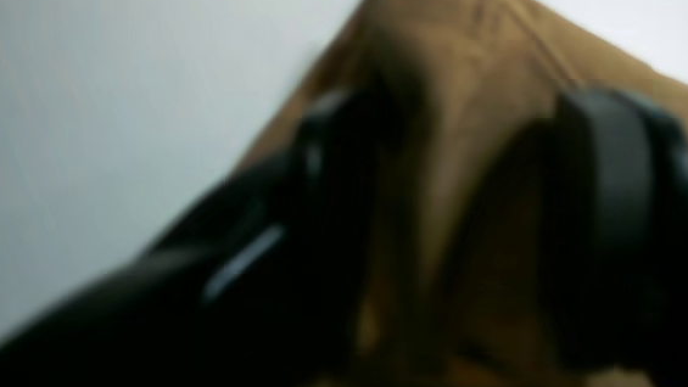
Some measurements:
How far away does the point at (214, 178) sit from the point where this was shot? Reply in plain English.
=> Looks like 13.0 cm.
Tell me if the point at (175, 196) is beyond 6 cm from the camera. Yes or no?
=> yes
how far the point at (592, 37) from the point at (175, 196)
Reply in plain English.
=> Around 8.8 cm, point to point.
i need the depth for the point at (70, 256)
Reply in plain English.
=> I'd say 12.5 cm.
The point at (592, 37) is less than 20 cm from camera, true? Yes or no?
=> yes
